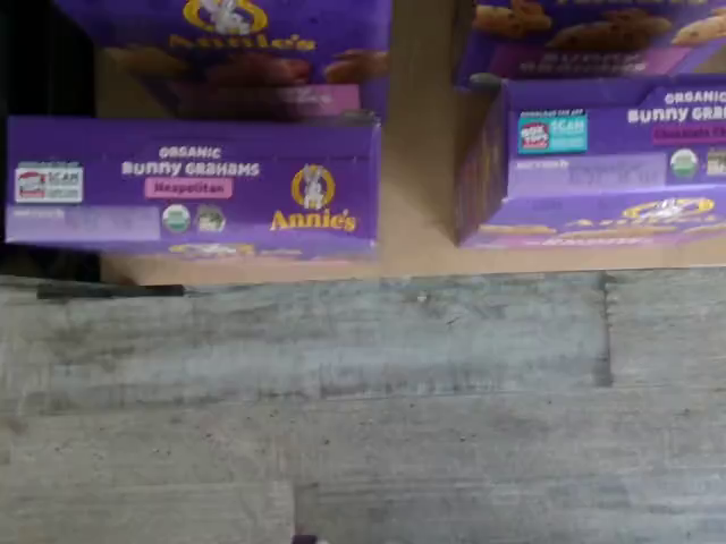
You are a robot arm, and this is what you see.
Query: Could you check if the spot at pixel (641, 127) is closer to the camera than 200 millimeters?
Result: Nope.
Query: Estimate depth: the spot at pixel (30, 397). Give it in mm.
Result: 526 millimeters.
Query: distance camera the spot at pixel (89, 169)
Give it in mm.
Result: 252 millimeters.
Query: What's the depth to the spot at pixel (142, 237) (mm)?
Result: 252 millimeters.
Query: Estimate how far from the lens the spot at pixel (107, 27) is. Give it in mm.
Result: 298 millimeters.
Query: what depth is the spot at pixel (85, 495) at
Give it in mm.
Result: 520 millimeters.
